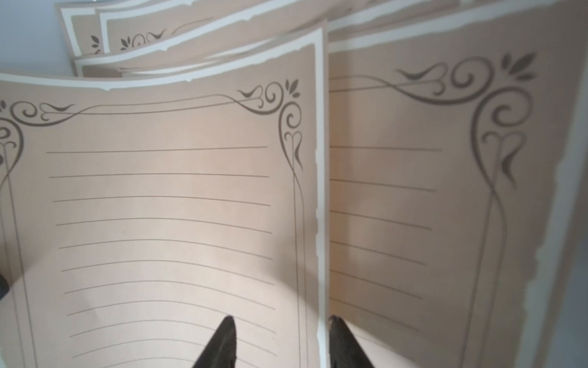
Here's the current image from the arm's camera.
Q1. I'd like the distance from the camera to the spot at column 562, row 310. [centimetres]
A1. 7.5 centimetres.

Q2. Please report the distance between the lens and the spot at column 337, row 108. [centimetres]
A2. 8.6 centimetres.

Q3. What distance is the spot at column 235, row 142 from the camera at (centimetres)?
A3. 10.5 centimetres.

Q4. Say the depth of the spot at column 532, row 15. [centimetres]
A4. 6.8 centimetres.

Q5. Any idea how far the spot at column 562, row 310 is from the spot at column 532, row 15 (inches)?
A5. 3.1 inches.

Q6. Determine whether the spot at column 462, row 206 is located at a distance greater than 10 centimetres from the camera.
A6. No.

